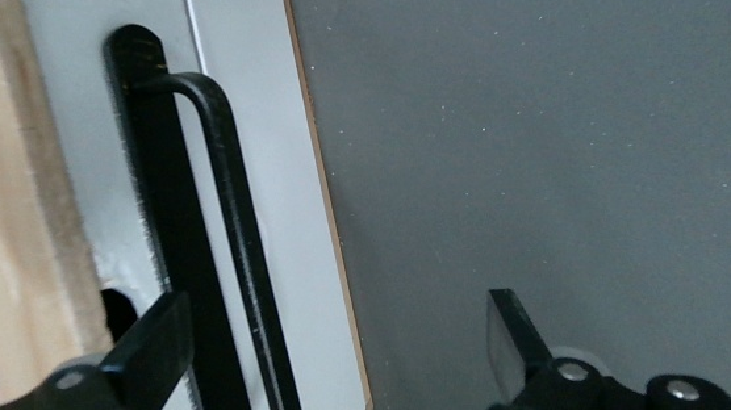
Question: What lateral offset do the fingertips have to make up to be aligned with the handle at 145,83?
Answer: Left by 2.9 inches

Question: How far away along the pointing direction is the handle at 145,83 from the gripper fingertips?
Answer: 1.3 inches

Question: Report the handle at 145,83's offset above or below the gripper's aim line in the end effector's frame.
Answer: Up by 3.1 inches

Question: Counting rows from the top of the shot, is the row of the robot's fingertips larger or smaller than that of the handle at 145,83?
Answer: Larger

